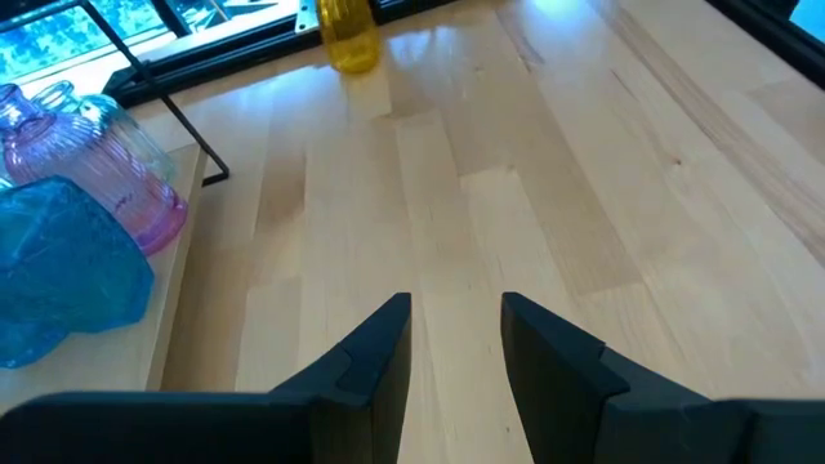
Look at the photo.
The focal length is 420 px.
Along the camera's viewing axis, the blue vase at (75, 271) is 24.2 cm out.
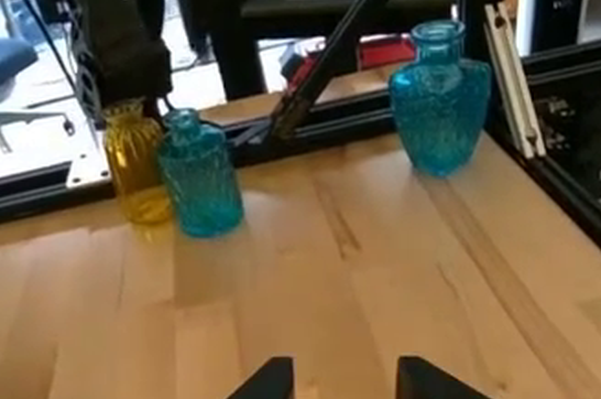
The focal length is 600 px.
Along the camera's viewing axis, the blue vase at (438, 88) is 50.0 cm out.
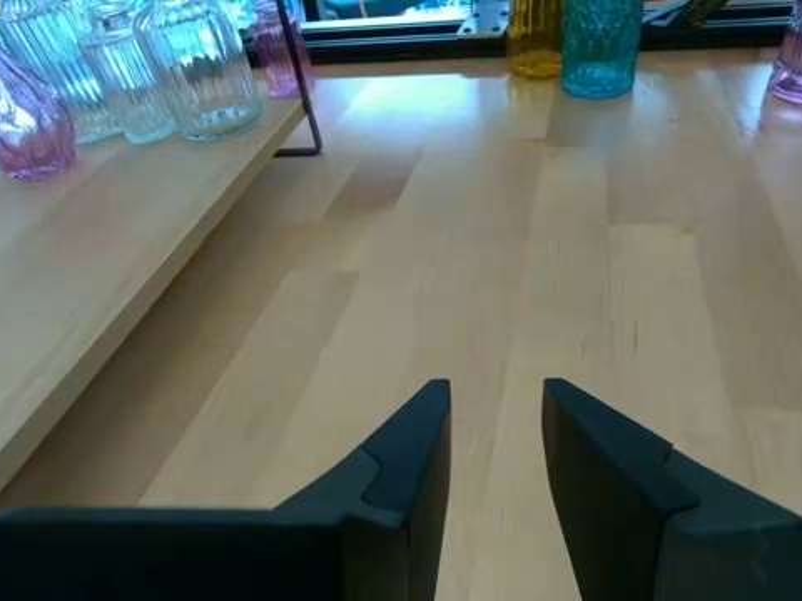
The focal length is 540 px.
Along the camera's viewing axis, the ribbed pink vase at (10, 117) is 32.6 cm out.
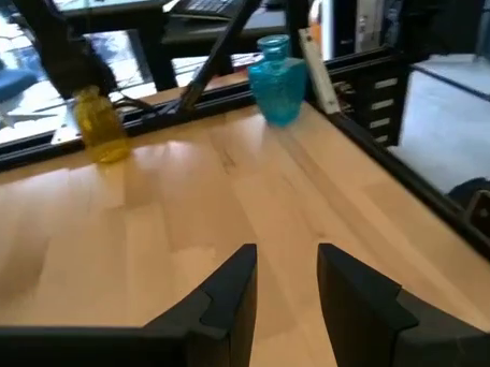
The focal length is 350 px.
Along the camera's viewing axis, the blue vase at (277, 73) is 50.7 cm out.
